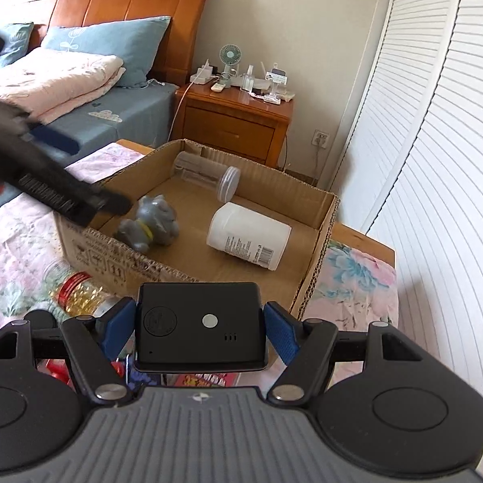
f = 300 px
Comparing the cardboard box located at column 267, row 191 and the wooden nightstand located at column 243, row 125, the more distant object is the wooden nightstand.
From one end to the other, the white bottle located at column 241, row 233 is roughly 8.3 cm.
